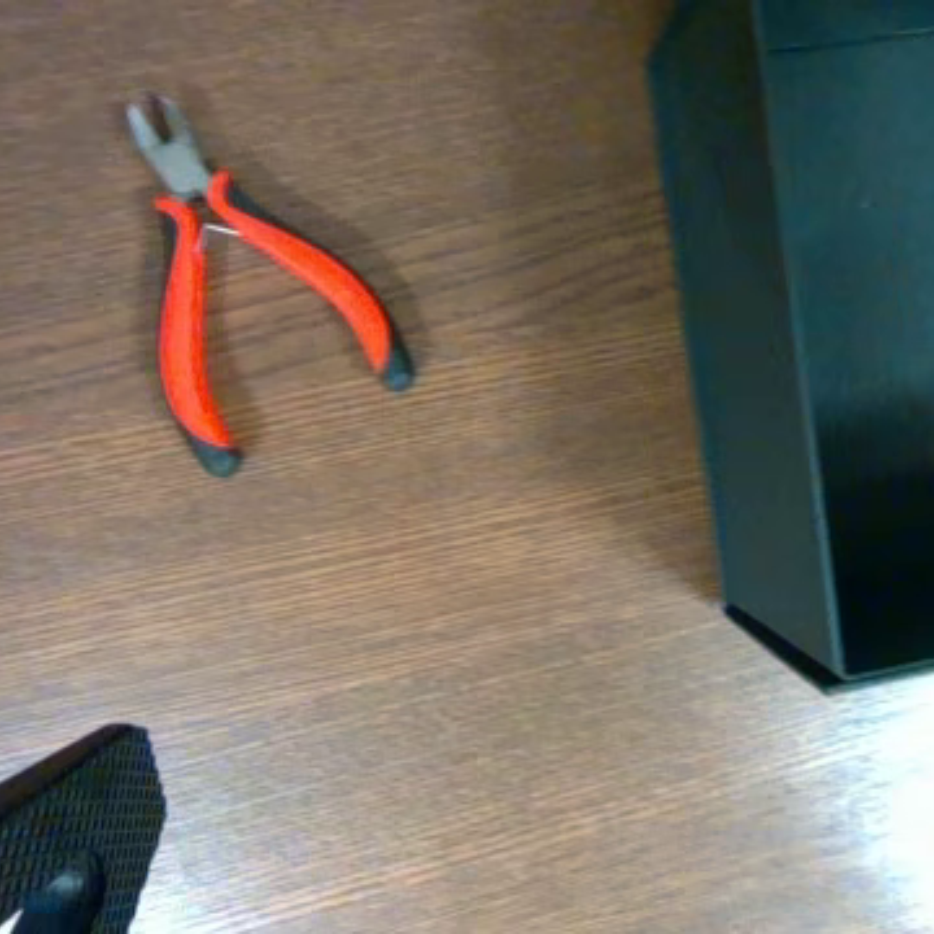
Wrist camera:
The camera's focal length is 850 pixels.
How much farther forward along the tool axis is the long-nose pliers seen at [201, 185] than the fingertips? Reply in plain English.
Along the tool axis, the long-nose pliers seen at [201, 185] sits beyond the tool tip by 7.2 inches.
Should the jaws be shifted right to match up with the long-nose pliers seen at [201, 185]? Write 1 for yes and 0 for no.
0
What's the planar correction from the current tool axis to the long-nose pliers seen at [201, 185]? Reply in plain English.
The sideways and vertical offset from the gripper's axis to the long-nose pliers seen at [201, 185] is 4.1 inches left and 1.5 inches up.
